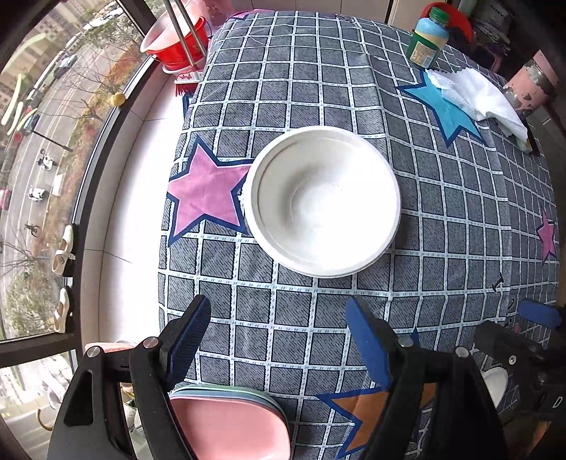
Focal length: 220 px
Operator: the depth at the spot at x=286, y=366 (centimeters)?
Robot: 21
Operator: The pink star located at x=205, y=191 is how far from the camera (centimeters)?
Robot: 23
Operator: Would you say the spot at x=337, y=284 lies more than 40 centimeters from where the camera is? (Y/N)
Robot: N
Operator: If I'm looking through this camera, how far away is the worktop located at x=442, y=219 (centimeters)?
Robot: 20
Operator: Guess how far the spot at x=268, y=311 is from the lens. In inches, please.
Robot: 8
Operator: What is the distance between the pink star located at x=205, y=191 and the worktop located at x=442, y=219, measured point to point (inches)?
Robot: 11
